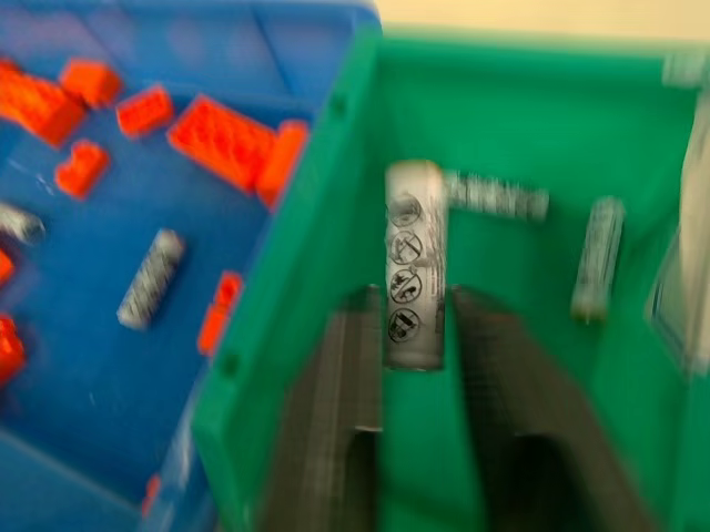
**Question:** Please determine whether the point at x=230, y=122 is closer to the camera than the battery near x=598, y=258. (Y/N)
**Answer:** N.

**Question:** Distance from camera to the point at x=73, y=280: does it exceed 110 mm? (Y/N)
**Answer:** Y.

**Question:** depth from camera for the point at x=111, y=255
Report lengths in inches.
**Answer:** 10.0 in.

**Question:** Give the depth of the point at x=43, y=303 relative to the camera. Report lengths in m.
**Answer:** 0.251 m.

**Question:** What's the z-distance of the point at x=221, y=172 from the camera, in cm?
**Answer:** 24.8 cm.

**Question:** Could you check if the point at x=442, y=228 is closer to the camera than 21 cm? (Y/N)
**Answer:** Y.

